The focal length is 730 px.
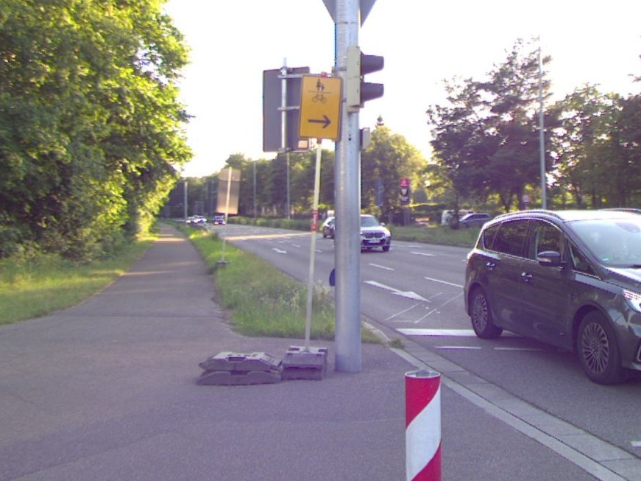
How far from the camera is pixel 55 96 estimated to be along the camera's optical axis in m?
21.9

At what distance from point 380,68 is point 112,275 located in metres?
13.0

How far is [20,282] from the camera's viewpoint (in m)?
15.4

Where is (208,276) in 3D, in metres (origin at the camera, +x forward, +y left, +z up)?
(19.69, 2.94, -0.91)

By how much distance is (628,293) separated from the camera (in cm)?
651

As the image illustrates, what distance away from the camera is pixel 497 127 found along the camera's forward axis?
60.8 m

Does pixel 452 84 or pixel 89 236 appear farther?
pixel 452 84

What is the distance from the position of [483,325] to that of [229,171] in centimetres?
1299

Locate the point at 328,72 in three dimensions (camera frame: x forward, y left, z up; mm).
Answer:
(7418, -93, 1646)

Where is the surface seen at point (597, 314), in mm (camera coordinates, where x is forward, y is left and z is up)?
(6881, -2660, -683)

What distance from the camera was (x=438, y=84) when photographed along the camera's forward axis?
5821 cm

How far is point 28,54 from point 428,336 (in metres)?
12.1

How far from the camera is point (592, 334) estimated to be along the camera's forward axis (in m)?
6.93

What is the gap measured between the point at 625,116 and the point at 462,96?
2342 cm

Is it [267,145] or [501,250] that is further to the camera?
[501,250]

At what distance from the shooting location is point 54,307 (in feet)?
40.2

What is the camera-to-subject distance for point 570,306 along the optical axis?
290 inches

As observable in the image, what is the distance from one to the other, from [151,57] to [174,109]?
2.47 meters

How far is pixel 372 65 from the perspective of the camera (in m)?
7.31

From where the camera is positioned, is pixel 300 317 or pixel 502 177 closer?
pixel 300 317

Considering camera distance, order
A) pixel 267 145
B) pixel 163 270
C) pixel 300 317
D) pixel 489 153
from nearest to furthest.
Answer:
1. pixel 267 145
2. pixel 300 317
3. pixel 163 270
4. pixel 489 153

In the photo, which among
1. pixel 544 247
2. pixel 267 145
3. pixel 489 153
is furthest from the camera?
pixel 489 153

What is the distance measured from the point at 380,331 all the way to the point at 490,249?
1793mm
